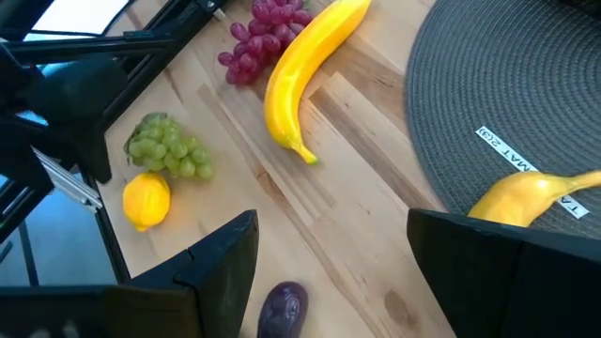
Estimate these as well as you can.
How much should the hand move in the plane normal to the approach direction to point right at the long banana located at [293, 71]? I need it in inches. left: 1.0 in / up: 1.6 in
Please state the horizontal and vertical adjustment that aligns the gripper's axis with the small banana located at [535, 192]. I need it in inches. right: 5.9 in / down: 1.3 in
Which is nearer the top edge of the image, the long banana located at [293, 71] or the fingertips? the long banana located at [293, 71]
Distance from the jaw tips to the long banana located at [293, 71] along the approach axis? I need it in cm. approximately 24.2 cm
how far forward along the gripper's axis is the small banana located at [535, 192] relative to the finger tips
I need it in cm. approximately 9.7 cm
